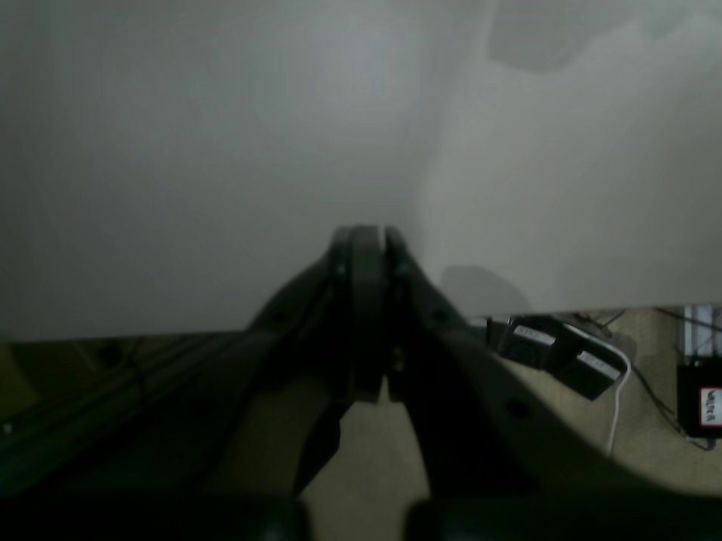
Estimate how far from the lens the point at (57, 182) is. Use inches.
Approximately 9.0 inches.
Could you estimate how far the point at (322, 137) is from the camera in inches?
Approximately 6.8 inches.
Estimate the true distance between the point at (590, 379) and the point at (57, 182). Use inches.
Approximately 33.8 inches.
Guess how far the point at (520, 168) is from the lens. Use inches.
Approximately 6.0 inches.
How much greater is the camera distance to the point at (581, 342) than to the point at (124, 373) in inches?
Approximately 9.0 inches.
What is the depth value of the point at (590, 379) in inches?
Approximately 30.5 inches.
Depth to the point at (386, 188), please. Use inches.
Approximately 6.7 inches.
